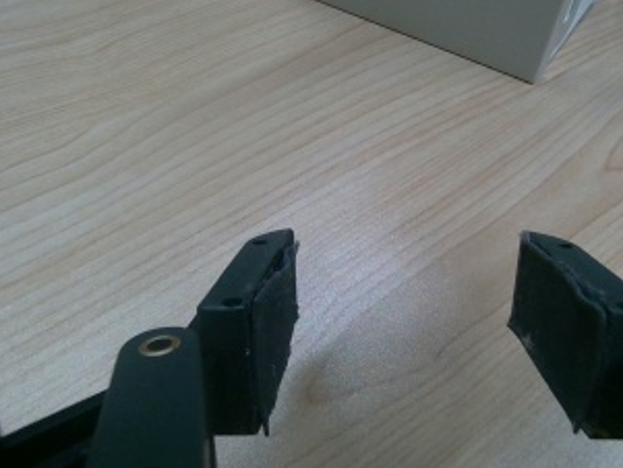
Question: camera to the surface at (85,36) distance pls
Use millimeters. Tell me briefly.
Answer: In this image, the depth of the surface at (85,36) is roughly 213 mm.

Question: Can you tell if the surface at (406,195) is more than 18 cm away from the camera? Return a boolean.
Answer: False

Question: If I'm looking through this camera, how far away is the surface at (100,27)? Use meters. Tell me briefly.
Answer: Looking through the camera, the surface at (100,27) is about 0.216 m away.

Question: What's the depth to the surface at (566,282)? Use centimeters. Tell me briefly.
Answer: From the lens, the surface at (566,282) is about 7.3 cm away.

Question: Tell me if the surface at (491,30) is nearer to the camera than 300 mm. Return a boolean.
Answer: True

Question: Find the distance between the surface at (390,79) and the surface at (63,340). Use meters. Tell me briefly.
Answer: Straight-line distance, the surface at (390,79) to the surface at (63,340): 0.146 m.

